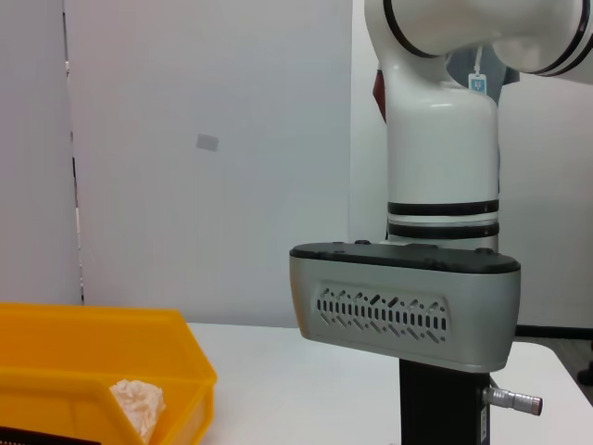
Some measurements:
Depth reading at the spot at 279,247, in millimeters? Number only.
818

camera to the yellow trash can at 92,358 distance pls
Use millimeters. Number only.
512

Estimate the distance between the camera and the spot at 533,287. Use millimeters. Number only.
2591

